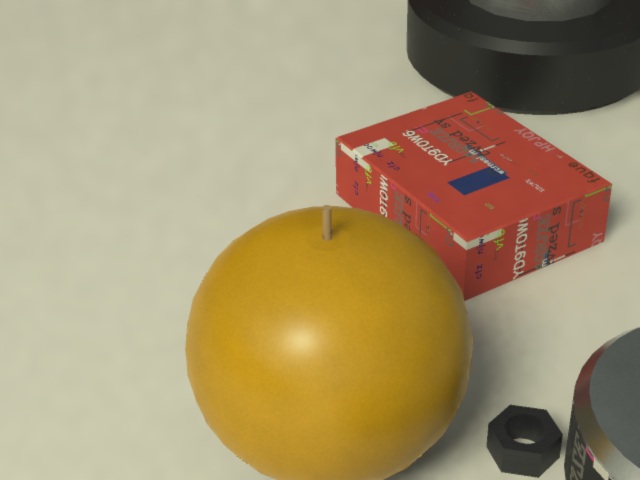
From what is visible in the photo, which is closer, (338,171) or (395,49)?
(338,171)

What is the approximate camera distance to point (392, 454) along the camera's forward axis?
1.102ft

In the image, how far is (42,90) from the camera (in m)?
0.570

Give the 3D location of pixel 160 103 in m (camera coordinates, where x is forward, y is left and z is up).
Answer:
(0.559, 0.072, 0.061)

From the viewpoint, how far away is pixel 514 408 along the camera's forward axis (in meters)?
0.380

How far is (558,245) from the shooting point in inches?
17.79

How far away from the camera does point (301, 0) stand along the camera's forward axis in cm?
64.5

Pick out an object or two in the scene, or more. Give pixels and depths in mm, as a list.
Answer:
- box (475, 190): 448 mm

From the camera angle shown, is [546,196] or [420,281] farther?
[546,196]

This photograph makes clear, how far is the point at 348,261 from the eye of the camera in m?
0.333

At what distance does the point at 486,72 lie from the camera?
536 millimetres

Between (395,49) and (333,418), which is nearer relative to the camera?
(333,418)

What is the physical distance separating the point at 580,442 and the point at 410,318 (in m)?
0.061

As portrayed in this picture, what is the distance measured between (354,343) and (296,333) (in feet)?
0.050

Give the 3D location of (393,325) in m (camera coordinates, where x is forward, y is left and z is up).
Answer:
(0.326, -0.019, -0.022)

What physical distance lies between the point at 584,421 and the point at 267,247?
100 millimetres

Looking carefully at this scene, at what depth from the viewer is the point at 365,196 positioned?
47.5cm

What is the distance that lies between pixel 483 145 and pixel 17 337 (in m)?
0.185
